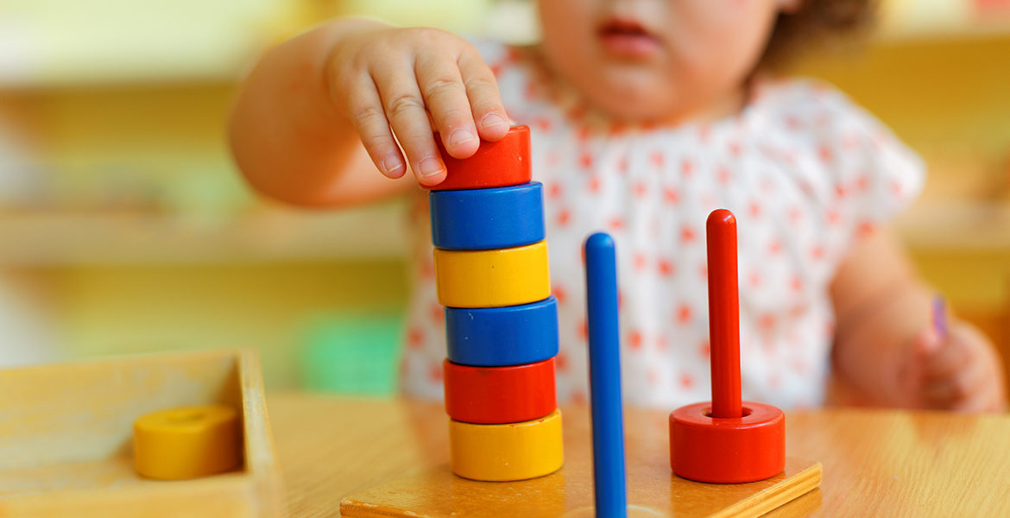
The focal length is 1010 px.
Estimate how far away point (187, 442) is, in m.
0.51
